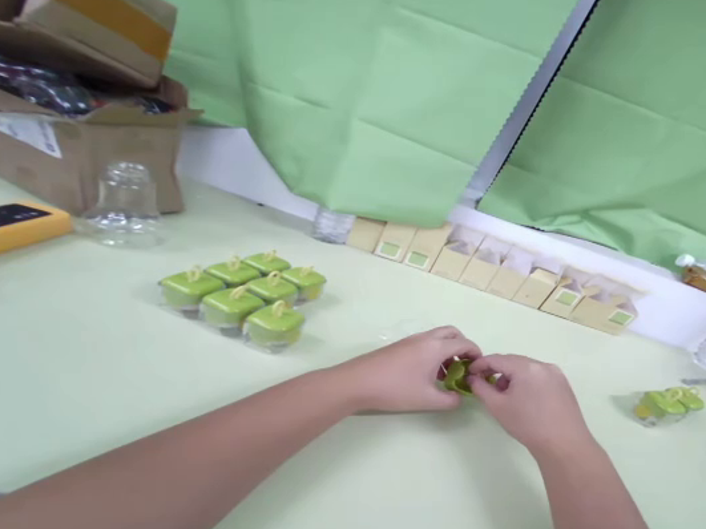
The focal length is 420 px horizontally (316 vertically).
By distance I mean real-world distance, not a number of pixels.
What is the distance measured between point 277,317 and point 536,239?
0.473 m

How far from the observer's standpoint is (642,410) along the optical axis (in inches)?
16.54

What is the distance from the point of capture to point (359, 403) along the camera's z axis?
1.052 feet

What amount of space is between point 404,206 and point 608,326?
440mm

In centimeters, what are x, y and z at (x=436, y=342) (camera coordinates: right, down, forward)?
(7.3, 9.0, 35.4)

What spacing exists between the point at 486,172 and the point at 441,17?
0.272 m

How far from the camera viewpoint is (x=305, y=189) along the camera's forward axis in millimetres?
716

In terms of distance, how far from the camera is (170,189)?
67.1 cm

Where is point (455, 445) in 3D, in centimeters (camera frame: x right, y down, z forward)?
(9.0, 21.4, 34.8)

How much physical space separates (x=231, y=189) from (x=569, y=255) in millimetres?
612

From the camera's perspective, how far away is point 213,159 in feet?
2.708

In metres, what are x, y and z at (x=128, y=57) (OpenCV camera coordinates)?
(-0.234, -0.305, 0.596)

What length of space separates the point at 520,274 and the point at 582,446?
438 mm

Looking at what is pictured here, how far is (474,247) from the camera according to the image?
692 millimetres

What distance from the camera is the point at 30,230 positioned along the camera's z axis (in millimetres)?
539

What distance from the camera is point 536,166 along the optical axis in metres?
0.705

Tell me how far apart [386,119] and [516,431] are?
56.4 cm

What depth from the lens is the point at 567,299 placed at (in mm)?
634
